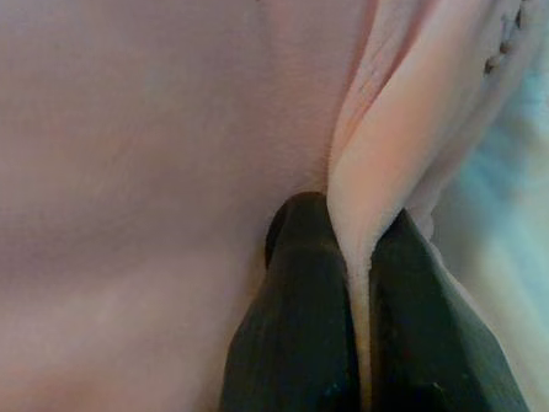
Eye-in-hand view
(1) Check if the point at (228, 400) is closer to camera than the point at (191, 155). Return JSON.
Solution: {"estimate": true}
(2) what depth is the point at (309, 330) at
Give it in cm. Return JSON.
Solution: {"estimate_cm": 6.2}
(3) How far does the camera sit from the point at (149, 396)? Give it in cm. Return JSON.
Solution: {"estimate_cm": 8.1}
(4) The point at (361, 352) is less than 4 cm from camera, true? Return JSON.
Solution: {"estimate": false}
(5) Compute the depth of the point at (164, 84) in camera coordinates. Give it in cm. Return JSON.
Solution: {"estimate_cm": 8.0}
(6) Tell me the distance between the point at (164, 84) and the point at (44, 209). Give it in cm. Return JSON.
Solution: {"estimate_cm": 2.6}
(7) In this picture, how far from the camera is the point at (44, 209)? Give it in cm. Return JSON.
Solution: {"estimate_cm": 7.4}
